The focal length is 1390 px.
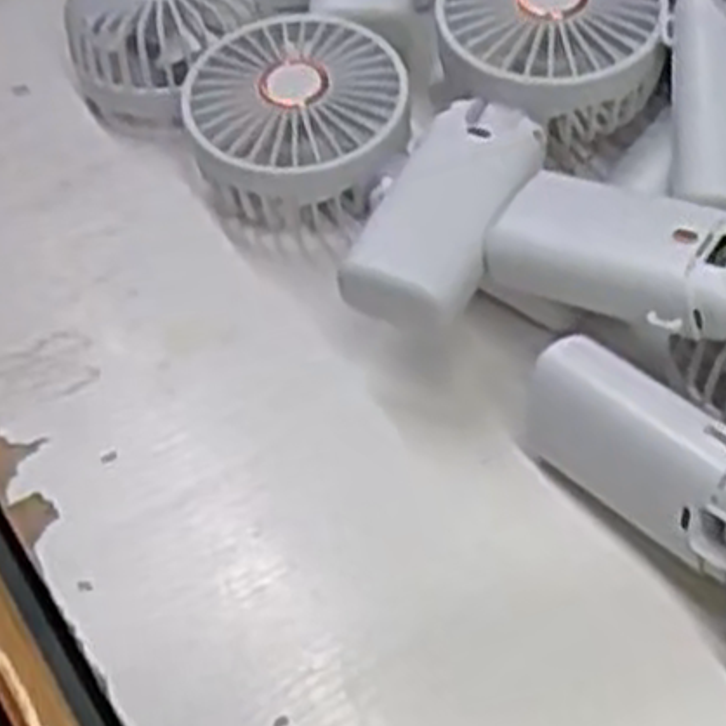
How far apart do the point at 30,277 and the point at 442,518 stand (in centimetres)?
19.8

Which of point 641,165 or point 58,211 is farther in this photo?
point 58,211

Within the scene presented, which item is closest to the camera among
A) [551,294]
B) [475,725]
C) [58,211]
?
[475,725]

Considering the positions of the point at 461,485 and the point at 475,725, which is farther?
the point at 461,485

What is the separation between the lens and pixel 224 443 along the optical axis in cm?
49.8

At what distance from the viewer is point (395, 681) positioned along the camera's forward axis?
1.416 ft

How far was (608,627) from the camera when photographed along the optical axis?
431 mm

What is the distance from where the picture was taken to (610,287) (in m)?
0.44

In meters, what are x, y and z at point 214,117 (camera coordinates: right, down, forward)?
(-0.058, -0.096, 0.549)

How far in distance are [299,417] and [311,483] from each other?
29mm

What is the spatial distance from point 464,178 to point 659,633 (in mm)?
169

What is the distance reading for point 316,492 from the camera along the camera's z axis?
0.48 m

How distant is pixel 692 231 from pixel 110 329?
0.23 m

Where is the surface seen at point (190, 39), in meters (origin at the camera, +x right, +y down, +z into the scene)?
(-0.072, -0.136, 0.590)

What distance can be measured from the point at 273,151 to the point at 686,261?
188 mm

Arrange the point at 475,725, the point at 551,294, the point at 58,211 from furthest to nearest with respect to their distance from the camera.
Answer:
1. the point at 58,211
2. the point at 551,294
3. the point at 475,725

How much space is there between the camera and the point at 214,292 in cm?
54.2

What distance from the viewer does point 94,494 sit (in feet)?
1.61

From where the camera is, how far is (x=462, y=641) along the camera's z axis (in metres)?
0.44

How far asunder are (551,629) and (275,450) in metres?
0.12

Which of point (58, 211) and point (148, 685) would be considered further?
point (58, 211)

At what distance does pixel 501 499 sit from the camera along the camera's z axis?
469 millimetres

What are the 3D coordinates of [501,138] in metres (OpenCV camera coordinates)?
(0.050, -0.081, 0.496)
